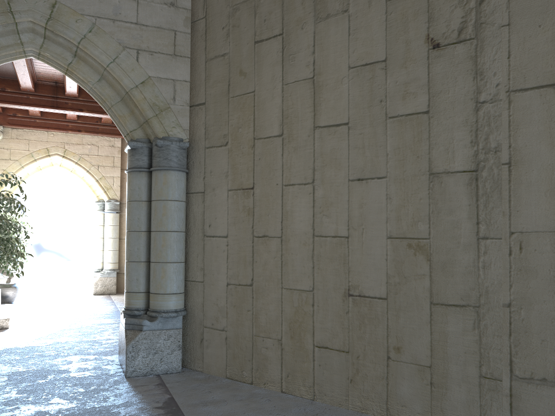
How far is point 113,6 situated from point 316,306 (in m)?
2.59

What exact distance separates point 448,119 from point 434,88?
0.20 metres

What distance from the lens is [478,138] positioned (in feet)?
7.91

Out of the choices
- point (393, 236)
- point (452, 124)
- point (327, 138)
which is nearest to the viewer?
point (452, 124)

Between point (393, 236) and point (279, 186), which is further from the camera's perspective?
point (279, 186)

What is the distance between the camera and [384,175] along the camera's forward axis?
2.72 metres

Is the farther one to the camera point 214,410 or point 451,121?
point 214,410

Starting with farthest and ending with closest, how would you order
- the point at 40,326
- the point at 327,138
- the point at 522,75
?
the point at 40,326 > the point at 327,138 > the point at 522,75

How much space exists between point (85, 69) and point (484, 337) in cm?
320

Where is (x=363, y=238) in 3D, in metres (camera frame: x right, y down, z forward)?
(0.50, 0.05, 2.79)

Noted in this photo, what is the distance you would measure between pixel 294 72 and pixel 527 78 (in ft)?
4.64

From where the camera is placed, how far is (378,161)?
275 cm

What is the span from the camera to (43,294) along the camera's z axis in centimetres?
875

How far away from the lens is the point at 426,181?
8.44 feet

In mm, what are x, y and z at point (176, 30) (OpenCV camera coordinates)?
(-766, -1528, 3660)

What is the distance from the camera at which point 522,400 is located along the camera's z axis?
225 centimetres

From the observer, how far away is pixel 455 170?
8.13 feet

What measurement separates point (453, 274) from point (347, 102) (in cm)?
119

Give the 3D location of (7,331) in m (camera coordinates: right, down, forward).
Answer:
(-2.89, 1.09, 5.14)

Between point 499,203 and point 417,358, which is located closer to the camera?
point 499,203

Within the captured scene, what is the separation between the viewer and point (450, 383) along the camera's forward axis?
8.07 feet

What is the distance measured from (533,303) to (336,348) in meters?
1.12

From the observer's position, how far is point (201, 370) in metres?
3.61
